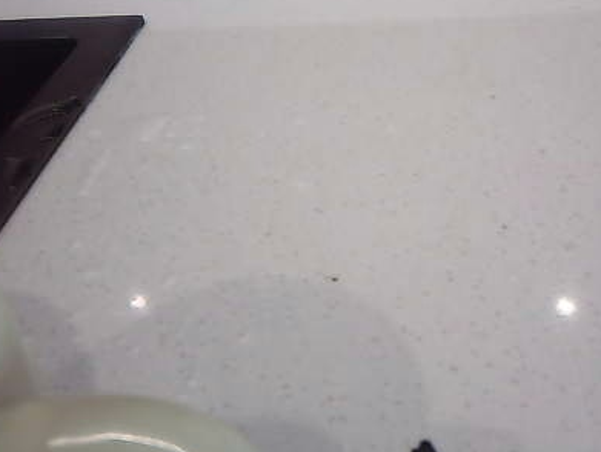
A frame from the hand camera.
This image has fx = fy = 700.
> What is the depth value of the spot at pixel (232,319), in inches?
8.0 inches
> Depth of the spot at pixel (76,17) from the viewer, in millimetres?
381 millimetres
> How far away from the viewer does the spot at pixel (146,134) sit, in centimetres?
28.7 centimetres
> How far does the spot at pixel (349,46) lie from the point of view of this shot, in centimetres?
32.9 centimetres
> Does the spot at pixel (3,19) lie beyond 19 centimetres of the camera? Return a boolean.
true
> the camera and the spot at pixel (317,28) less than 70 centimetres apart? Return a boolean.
true
